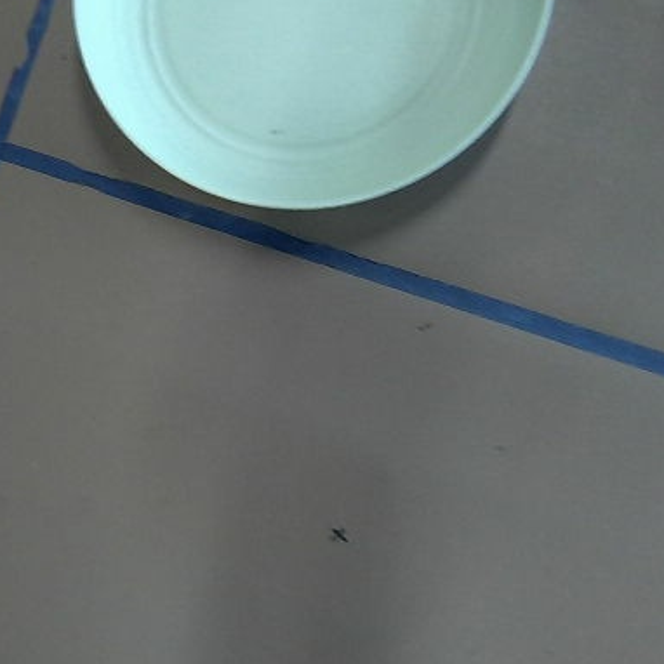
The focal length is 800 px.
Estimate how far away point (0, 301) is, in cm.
42.6
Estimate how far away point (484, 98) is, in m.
0.372
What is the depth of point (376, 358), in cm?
38.7
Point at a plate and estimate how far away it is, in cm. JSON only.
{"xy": [294, 63], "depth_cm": 40.3}
